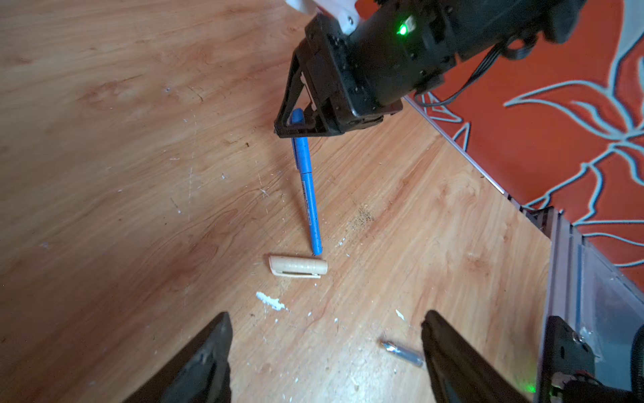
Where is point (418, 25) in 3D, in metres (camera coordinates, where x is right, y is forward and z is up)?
(0.052, 0.130, 0.090)

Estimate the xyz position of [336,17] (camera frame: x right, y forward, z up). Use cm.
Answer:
(0.7, 16.2, 11.8)

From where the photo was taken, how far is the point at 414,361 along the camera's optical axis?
0.227 m

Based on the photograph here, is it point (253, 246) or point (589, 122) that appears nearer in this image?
point (253, 246)

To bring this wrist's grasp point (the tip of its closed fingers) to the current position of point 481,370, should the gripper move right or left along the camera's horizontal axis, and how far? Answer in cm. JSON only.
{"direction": "right", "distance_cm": 4.5}

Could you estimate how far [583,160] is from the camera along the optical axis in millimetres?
376

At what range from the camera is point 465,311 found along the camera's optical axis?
0.904 feet

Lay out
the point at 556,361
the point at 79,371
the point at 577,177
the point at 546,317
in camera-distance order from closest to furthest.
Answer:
the point at 79,371 → the point at 556,361 → the point at 546,317 → the point at 577,177

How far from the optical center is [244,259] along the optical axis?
0.706 feet

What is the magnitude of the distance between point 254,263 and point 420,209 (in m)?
0.229

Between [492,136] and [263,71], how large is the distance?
1.421 feet

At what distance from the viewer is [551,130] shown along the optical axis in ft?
1.251

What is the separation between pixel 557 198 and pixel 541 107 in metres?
0.177

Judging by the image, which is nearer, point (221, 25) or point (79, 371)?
point (79, 371)

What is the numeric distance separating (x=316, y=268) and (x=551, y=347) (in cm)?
33.2

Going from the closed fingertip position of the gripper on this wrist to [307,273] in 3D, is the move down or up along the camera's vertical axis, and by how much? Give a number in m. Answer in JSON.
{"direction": "down", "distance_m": 0.024}

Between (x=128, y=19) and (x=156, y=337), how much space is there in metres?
0.341

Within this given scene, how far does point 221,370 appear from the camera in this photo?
8.7 centimetres

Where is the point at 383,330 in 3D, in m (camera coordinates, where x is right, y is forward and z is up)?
(0.058, 0.233, -0.132)

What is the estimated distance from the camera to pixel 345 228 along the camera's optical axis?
26.5 cm

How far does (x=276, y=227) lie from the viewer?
23.8 cm

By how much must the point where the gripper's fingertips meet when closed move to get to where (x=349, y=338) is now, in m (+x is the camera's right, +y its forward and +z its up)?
(0.022, 0.125, -0.080)

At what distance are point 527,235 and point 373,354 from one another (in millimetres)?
335

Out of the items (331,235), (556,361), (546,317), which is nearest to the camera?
(331,235)

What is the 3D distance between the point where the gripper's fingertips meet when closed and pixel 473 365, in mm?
52

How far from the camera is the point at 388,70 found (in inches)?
5.80

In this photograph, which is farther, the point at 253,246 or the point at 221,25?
the point at 221,25
